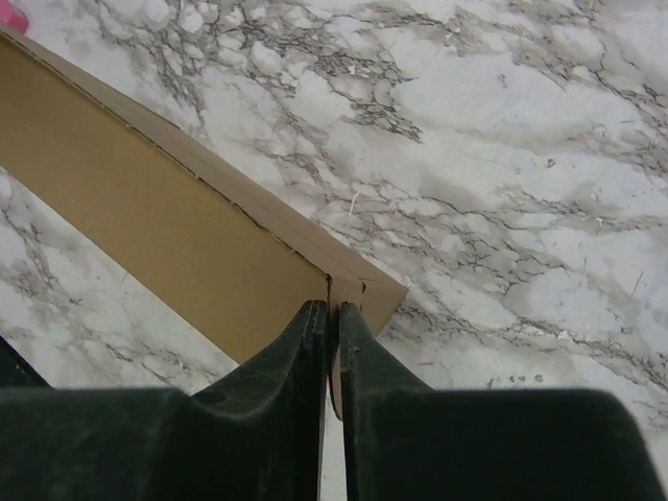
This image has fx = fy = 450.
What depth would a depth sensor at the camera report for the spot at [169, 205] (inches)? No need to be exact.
The spot at [169, 205] sits about 8 inches away.
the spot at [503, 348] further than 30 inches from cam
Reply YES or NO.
NO
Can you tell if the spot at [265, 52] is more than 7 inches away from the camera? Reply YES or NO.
YES
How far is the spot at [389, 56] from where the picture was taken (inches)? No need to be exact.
About 15 inches from the camera.
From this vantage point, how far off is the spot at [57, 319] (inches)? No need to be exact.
It's roughly 17 inches from the lens.
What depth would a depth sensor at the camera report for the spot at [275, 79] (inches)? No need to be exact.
16 inches or so.
